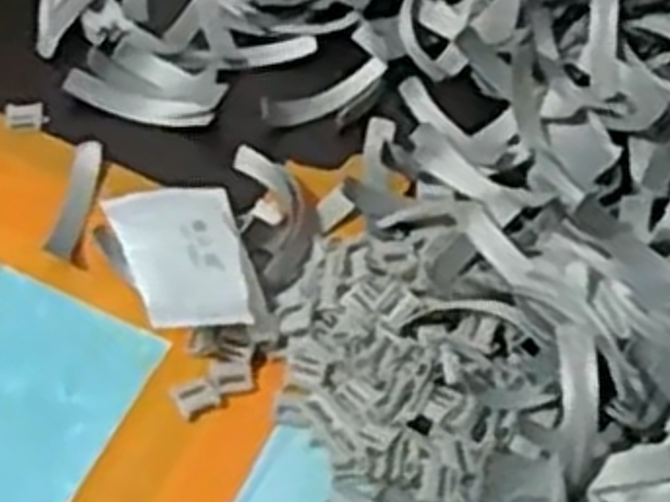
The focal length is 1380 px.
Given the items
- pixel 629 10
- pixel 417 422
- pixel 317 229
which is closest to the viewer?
pixel 417 422

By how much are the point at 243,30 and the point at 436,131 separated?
0.090 m

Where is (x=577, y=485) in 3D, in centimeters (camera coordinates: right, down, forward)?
(6.8, 6.6, 39.8)

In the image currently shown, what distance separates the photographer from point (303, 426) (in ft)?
1.370

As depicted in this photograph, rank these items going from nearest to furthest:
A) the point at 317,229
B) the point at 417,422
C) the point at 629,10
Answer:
the point at 417,422, the point at 317,229, the point at 629,10

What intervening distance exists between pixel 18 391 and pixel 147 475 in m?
0.050

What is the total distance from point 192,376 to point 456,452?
8.3cm

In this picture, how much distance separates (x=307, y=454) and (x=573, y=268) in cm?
9.7

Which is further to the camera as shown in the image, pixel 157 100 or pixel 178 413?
pixel 157 100

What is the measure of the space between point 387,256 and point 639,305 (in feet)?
0.263

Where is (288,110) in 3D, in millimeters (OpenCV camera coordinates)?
(-17, -50, 493)

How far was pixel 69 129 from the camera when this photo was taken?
19.41 inches

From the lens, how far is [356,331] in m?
0.427

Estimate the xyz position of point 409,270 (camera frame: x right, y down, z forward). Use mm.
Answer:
(23, 6, 440)

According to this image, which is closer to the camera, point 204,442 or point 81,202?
point 204,442

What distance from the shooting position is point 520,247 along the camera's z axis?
44.7cm

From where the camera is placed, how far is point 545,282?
427mm

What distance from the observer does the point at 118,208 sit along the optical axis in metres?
0.445

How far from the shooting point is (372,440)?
40.7 cm

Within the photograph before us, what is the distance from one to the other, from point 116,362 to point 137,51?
0.436ft

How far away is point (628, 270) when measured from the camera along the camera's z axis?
1.395ft

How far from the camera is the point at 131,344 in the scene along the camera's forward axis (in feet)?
1.424

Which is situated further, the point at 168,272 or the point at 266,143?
the point at 266,143
